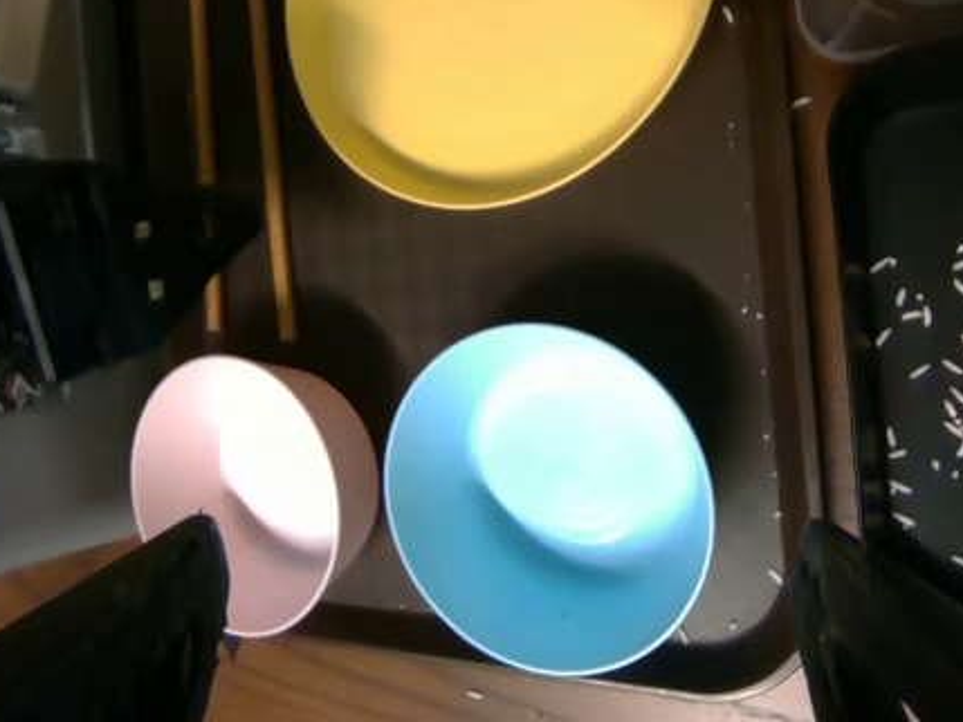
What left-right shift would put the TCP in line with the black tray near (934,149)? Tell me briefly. Estimate: 139mm right.
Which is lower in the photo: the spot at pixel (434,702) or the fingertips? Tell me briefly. The spot at pixel (434,702) is lower in the photo.
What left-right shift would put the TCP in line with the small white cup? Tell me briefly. Estimate: 122mm left.
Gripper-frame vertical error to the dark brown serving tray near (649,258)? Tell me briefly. Go 23mm down.
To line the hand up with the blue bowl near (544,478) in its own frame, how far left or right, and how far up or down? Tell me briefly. Move 16mm right and 105mm down.
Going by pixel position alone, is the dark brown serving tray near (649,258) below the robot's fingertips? No.
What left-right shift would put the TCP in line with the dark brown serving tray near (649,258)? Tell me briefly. Estimate: 55mm right.
